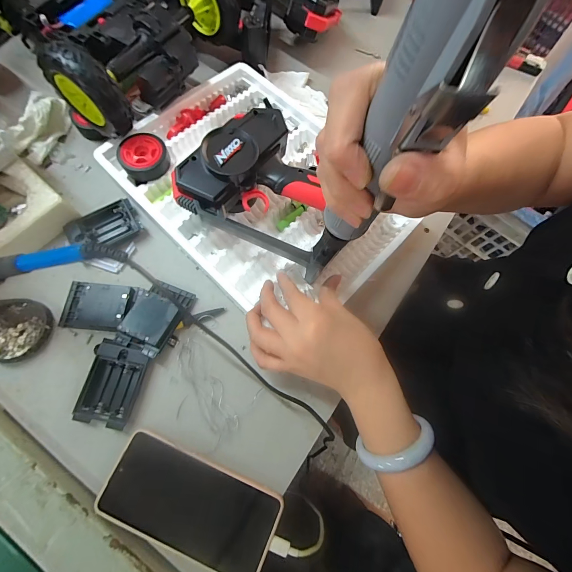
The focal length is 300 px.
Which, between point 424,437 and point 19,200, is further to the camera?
point 19,200

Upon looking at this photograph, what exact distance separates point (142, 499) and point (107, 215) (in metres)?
0.331

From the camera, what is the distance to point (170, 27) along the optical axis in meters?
0.341

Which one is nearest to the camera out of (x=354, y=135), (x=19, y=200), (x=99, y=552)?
(x=354, y=135)

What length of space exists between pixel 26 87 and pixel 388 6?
62.5 centimetres

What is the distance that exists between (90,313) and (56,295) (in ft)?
0.188

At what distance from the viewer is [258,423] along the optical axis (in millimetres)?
316

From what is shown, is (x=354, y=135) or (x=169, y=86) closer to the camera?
(x=354, y=135)

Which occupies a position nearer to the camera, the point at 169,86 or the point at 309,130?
the point at 169,86

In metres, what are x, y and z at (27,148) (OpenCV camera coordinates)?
(-0.341, -0.181, 0.393)

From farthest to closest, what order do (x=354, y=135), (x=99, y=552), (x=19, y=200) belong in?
(x=19, y=200), (x=99, y=552), (x=354, y=135)

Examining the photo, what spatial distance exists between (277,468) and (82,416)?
203 millimetres

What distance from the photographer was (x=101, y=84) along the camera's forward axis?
0.298 m

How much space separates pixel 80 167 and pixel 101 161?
0.218 ft

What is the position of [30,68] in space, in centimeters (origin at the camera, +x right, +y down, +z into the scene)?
(-38.5, -32.8, 44.9)

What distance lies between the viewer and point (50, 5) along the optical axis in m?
0.375

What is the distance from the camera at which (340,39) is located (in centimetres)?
51.8

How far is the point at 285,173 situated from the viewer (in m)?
0.325

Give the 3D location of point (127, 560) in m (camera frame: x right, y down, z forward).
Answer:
(-0.136, 0.236, 0.257)

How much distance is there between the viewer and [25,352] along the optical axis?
0.308 meters

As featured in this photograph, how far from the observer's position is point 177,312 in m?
0.336

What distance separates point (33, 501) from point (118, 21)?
52.4 cm

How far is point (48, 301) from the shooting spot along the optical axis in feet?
1.120
